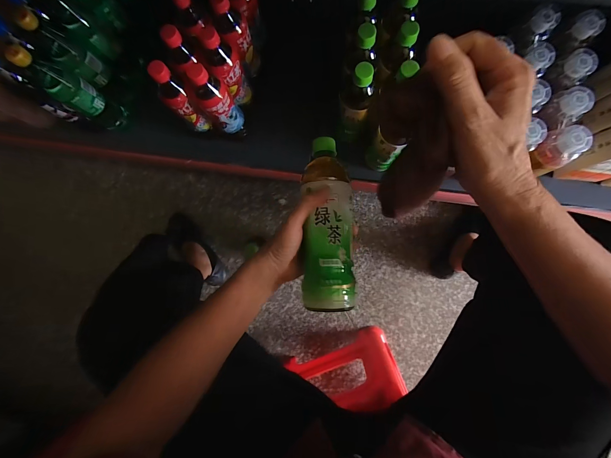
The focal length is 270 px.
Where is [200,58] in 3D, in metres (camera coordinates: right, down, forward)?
(-0.211, -0.343, 0.550)

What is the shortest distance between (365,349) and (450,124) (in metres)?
0.567

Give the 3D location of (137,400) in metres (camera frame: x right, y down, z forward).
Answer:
(-0.150, 0.153, 0.244)

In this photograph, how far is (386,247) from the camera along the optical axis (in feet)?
2.520

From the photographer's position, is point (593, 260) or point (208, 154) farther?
point (208, 154)

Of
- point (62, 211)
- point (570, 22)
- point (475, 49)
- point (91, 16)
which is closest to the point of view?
point (475, 49)

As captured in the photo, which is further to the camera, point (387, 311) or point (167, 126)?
point (167, 126)

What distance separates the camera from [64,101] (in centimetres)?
63.2

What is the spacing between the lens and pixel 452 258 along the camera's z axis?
68.2 centimetres

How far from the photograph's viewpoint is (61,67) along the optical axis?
57.9 centimetres

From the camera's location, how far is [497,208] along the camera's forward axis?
8.44 inches

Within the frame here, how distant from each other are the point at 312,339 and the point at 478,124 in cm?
69.6

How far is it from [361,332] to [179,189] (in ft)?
2.304

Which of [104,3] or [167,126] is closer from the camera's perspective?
[104,3]

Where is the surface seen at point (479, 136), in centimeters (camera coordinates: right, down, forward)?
(12.0, -6.4, 19.0)

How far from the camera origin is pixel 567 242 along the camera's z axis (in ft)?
0.675

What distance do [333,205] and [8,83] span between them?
2.524 ft

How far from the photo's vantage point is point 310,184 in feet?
1.071

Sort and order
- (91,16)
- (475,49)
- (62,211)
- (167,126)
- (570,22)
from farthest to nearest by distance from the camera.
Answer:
(62,211), (167,126), (91,16), (570,22), (475,49)

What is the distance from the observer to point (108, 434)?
0.228m

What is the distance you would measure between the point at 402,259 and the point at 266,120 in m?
0.534

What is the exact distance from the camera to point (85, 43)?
1.992 feet

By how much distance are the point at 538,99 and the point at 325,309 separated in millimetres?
503
